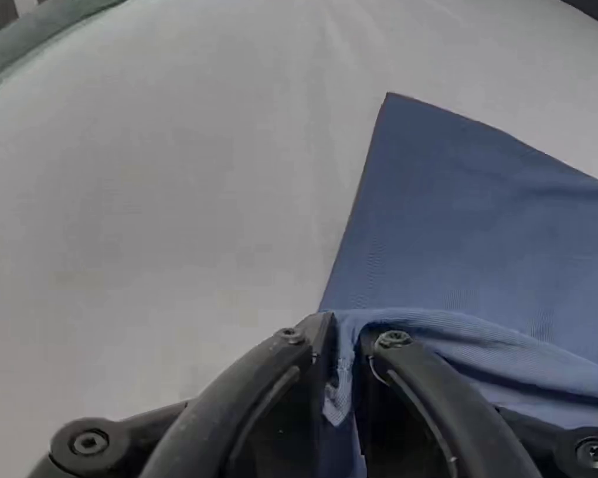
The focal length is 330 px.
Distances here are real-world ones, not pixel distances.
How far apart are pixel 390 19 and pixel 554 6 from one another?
707 millimetres

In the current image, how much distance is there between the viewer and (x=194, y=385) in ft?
0.43

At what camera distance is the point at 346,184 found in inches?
7.34

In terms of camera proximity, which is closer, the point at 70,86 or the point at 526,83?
the point at 70,86

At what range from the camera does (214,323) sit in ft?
0.47

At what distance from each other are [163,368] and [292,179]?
11.9 cm

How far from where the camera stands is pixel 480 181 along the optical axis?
0.19 metres

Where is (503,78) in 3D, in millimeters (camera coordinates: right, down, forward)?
(213, -163, 274)

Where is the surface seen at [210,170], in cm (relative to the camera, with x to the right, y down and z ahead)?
(-5.2, -3.8, 18.8)

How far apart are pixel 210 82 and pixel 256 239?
0.14 metres

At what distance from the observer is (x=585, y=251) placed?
16.2 cm

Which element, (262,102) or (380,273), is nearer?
(380,273)

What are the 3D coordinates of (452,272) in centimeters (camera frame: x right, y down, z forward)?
(7.7, 1.9, 15.7)

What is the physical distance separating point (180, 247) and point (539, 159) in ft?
0.81

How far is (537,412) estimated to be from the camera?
0.12 meters

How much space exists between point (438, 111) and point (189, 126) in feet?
0.60

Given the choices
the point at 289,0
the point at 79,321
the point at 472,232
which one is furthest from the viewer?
the point at 289,0

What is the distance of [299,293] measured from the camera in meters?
0.15

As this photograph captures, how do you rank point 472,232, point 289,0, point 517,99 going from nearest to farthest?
1. point 472,232
2. point 517,99
3. point 289,0

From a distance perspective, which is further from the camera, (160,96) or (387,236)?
(160,96)

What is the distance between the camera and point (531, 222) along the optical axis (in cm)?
17.3

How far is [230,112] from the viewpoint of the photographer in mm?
213

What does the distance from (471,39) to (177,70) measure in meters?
0.34
